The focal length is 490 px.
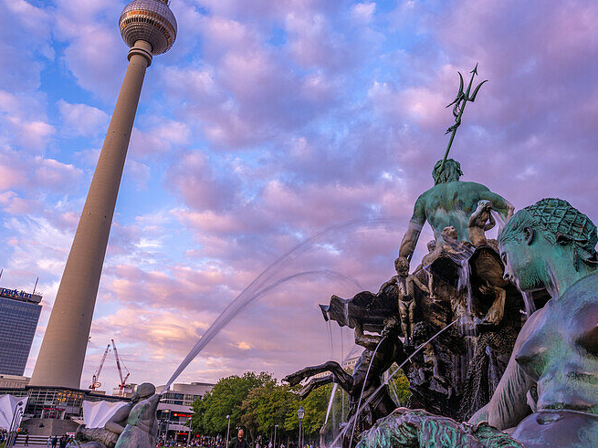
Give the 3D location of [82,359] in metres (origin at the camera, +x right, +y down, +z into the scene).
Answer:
(-24.76, 15.51, 60.48)

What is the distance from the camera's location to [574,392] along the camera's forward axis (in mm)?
1587

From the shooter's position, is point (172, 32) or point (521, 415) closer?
point (521, 415)

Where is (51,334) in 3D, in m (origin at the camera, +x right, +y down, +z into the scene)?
(-27.30, 12.18, 58.35)

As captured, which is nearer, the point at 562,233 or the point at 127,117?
the point at 562,233

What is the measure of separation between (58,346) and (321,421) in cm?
3294

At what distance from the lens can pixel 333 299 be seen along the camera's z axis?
6257mm

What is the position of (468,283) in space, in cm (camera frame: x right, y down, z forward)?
(162, 56, 460)

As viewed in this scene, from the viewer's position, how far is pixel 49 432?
49380 mm

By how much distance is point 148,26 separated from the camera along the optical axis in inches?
2790

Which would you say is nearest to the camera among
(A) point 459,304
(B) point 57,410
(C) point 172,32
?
(A) point 459,304

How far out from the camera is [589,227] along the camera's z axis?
1.98 metres

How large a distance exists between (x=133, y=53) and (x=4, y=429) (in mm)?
48832

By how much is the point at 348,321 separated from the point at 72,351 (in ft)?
198

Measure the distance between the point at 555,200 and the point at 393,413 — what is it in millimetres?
1221

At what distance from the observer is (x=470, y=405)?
202 inches

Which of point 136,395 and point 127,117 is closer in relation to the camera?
point 136,395

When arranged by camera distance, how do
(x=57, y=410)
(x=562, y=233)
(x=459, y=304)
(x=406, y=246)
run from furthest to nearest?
(x=57, y=410) → (x=406, y=246) → (x=459, y=304) → (x=562, y=233)

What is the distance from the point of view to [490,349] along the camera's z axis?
4.87 meters

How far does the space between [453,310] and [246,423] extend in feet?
201

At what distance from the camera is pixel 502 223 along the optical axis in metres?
5.96

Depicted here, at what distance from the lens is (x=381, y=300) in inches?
234

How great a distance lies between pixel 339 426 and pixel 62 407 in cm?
5649
